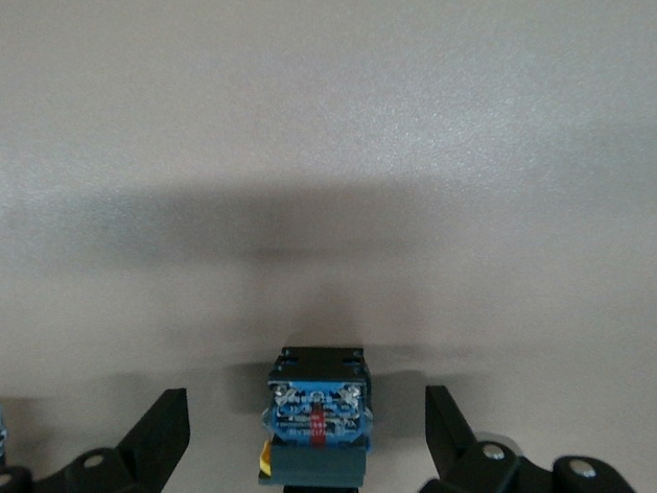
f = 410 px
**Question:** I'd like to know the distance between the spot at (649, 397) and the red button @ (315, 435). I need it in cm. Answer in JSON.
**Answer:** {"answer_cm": 12.6}

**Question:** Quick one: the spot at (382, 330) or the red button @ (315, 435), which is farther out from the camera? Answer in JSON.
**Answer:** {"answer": "spot at (382, 330)"}

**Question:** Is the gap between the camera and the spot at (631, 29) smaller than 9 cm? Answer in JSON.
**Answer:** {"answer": false}

